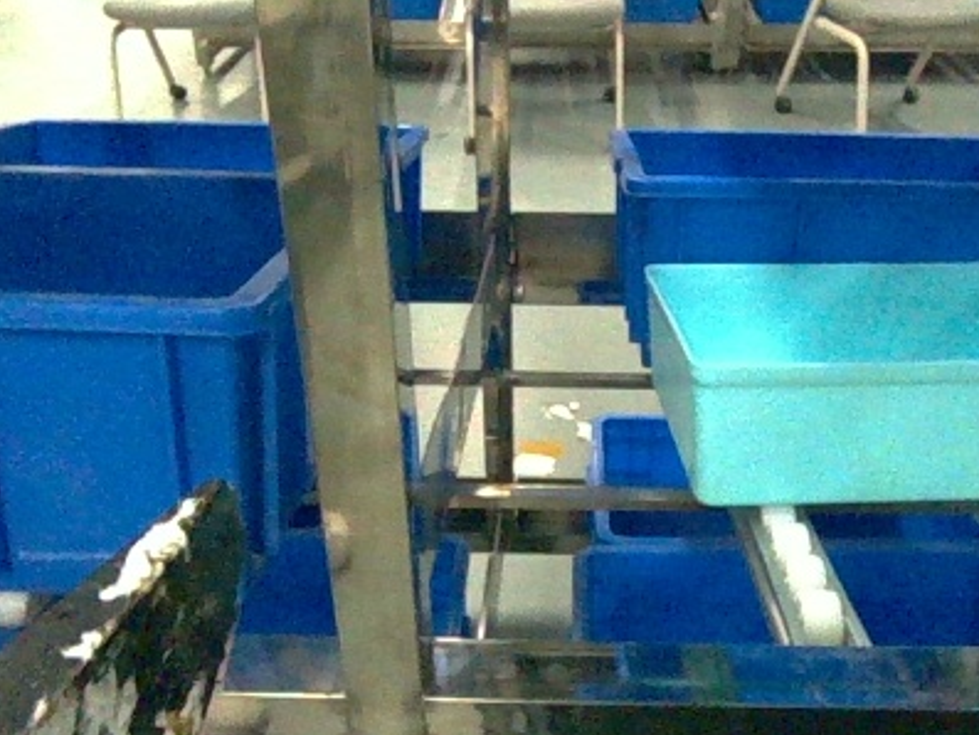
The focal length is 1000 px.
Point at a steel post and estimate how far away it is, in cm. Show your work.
Location: (341, 363)
Opposite edges: (288, 267), (389, 257)
Span in pixels = sqrt((389 - 288)**2 + (267 - 257)**2) = 101 px
True span ~ 3.7 cm
Depth = focal length * true span / span in pixels = 1000 * 3.7 / 101 = 36.6 cm
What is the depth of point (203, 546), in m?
0.087
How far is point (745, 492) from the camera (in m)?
0.623
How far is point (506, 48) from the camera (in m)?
1.043
